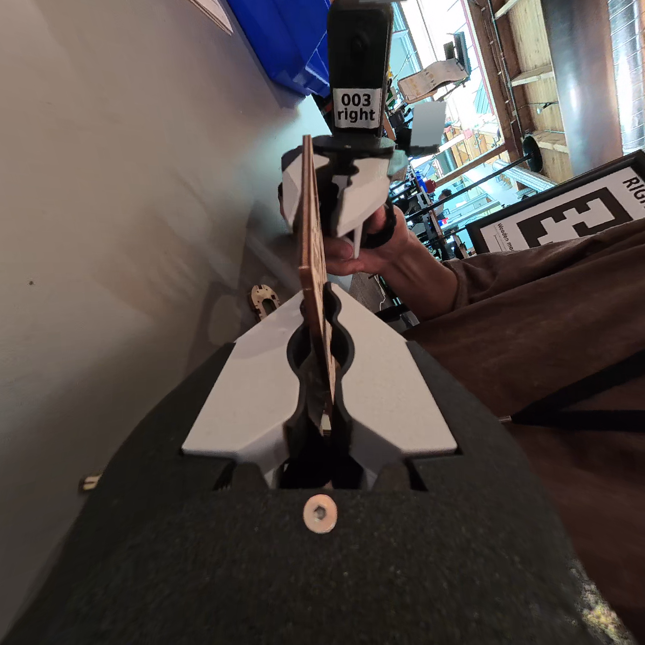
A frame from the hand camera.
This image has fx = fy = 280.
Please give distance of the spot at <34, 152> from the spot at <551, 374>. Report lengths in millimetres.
398 mm
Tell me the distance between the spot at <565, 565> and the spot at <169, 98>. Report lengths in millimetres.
275 mm
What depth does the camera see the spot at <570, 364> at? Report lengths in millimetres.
276 mm
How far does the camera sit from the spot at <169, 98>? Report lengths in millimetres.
186 mm
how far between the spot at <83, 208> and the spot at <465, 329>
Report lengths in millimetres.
380 mm
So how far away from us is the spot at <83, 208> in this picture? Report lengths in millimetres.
116 mm
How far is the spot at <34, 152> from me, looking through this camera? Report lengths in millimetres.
107 mm
